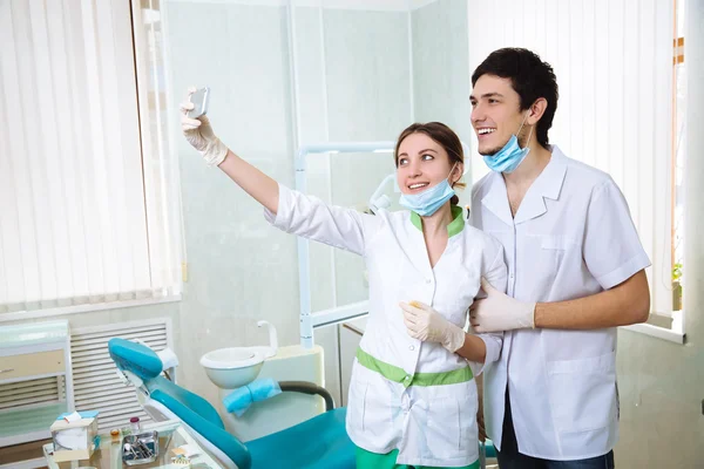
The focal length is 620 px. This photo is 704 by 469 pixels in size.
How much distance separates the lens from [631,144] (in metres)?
2.34

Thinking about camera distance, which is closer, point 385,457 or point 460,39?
point 385,457

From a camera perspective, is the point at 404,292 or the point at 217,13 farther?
the point at 217,13

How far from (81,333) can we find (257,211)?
113cm

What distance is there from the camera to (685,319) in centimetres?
224

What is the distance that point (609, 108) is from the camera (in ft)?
7.90

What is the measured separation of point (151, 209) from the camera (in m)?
3.37

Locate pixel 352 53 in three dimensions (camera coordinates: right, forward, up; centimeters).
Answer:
(0, 326, 95)

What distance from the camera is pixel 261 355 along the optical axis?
2.90 m

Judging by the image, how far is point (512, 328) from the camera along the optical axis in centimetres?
147

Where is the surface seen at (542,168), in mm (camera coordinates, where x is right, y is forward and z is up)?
(472, 1538, 164)

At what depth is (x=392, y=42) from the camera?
3414 millimetres

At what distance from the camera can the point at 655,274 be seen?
2.33 m

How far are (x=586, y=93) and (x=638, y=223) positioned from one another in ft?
1.84

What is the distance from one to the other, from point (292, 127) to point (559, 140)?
4.30 ft

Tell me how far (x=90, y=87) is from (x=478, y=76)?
2.36 m

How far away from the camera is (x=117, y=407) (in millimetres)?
3352

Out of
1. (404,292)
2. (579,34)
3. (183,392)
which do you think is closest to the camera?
(404,292)

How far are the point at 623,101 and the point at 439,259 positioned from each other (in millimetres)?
1324

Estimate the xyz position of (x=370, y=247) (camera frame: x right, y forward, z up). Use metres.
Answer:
(0.04, 1.51, -0.03)

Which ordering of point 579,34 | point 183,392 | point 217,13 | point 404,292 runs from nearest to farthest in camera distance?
point 404,292
point 183,392
point 579,34
point 217,13

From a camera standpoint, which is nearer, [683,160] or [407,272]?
[407,272]

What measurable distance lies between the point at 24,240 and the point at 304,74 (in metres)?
1.66
